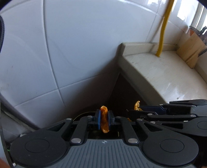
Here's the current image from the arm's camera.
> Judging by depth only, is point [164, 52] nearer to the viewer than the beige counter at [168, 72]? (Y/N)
N
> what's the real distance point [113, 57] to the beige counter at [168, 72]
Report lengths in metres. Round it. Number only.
0.21
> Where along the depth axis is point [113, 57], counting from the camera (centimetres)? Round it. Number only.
31
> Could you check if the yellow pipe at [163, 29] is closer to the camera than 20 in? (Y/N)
Y
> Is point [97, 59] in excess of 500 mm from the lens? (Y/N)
N
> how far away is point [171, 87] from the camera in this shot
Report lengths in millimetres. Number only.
244
